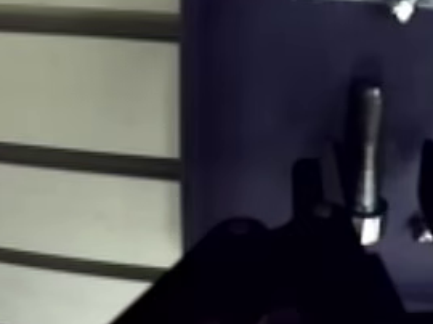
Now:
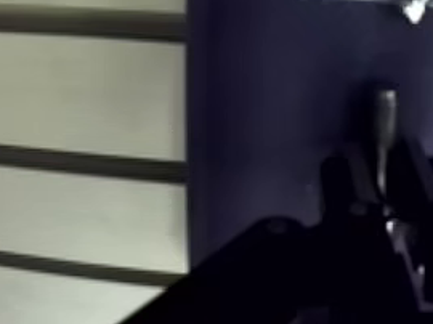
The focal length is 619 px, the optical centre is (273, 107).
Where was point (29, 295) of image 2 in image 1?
[27, 291]
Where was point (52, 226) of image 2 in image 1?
[49, 223]
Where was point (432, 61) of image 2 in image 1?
[421, 60]
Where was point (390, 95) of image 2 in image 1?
[375, 92]
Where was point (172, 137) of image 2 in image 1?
[167, 134]
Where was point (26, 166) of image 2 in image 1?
[24, 163]
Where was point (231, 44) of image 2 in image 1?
[224, 43]
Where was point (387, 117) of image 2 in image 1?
[372, 115]
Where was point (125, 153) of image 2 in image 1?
[121, 150]
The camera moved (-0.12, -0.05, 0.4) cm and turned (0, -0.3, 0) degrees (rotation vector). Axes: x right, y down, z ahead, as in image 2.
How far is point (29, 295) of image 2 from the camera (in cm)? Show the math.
Same point in image 1: (27, 291)
Lens distortion: too large to triangulate
Depth ≈ 22.8 cm
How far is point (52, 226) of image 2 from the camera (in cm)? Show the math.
Same point in image 1: (49, 223)
Lens distortion: too large to triangulate
Depth ≈ 20.9 cm
